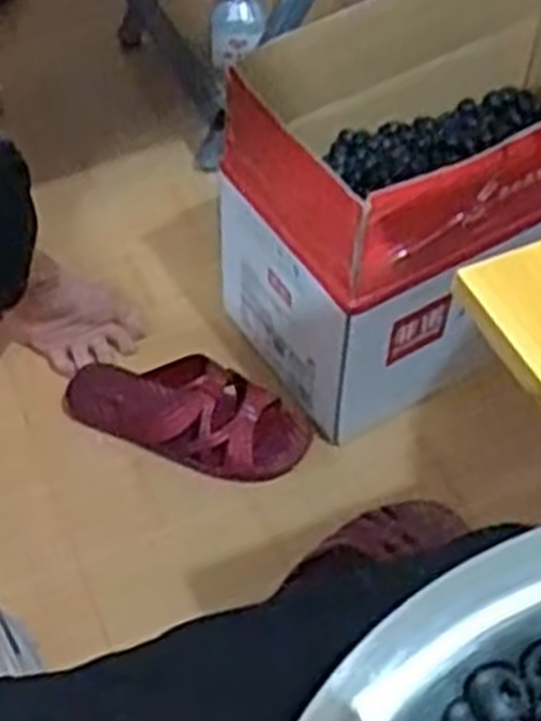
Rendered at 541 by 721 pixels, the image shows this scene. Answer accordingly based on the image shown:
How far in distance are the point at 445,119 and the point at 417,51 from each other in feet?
0.305

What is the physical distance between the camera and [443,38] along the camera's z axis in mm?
1026

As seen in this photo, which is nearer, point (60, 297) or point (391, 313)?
point (391, 313)

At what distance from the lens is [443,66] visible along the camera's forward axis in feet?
3.461

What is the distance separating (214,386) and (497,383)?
0.263 meters

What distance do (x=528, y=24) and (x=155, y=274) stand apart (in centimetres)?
45.5

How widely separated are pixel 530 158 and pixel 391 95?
23.8 centimetres

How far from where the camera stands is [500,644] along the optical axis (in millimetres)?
346

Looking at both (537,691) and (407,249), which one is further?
(407,249)

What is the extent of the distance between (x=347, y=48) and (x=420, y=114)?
0.141 meters

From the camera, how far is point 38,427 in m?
1.032

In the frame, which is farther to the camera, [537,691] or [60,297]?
[60,297]

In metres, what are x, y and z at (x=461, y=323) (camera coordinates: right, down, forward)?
(0.165, -0.033, 0.967)

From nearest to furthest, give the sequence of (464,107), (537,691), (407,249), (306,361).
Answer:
(537,691) < (407,249) < (306,361) < (464,107)

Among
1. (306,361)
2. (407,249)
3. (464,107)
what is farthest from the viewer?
(464,107)

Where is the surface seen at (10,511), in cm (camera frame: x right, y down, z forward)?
(-24.1, 13.9, 99.1)

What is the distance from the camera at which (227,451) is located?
0.994 metres

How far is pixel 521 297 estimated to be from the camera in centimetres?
48.1

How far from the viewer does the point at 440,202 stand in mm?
833

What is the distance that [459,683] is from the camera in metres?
0.349

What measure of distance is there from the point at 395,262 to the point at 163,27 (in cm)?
67.6

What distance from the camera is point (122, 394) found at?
1.035 metres

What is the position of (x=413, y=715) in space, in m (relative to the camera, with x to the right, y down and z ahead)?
(0.044, 0.110, 0.349)
